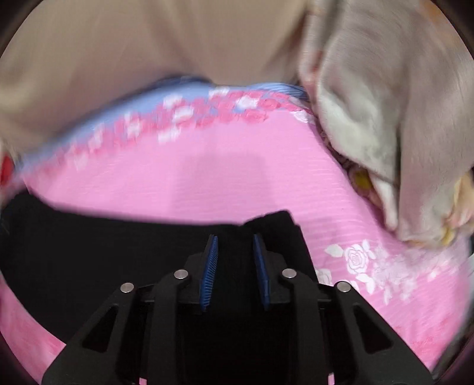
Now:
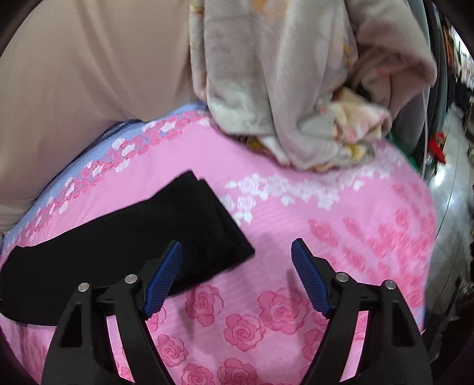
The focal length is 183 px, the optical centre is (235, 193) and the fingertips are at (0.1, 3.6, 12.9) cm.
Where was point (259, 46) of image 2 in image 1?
[416, 57]
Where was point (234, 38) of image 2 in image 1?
[390, 28]
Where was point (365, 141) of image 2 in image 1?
[459, 228]
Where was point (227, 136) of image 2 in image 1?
[329, 151]
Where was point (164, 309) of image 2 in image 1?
out of view
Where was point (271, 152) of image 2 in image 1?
[383, 205]
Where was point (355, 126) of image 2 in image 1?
[463, 211]
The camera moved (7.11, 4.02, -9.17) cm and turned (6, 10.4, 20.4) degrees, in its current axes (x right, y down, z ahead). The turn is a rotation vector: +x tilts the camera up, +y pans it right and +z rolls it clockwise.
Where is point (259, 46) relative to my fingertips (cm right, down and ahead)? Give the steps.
Same point in image 1: (416, 57)
Lens distortion: too large to triangulate
Estimated depth ≈ 19.4 cm
Right of the camera ≈ 3.3 cm
Down from the camera ≈ -20.6 cm
From the fingertips = (right, down, depth) - fingertips = (3.3, -20.6, 19.4) - (0.1, 3.6, 12.9) = (3.2, -24.2, 6.5) cm
Would the fingertips close on that exact spot? no
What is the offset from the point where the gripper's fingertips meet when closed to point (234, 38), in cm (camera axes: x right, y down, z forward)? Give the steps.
Same point in image 1: (390, 28)
Lens distortion: too large to triangulate
Estimated depth ≈ 19.3 cm
Right of the camera ≈ -0.1 cm
Down from the camera ≈ -22.4 cm
From the fingertips = (right, down, depth) - fingertips = (-0.1, -22.4, 19.3) - (0.1, 3.6, 12.9) = (-0.2, -26.0, 6.4) cm
Would the fingertips close on that exact spot? no
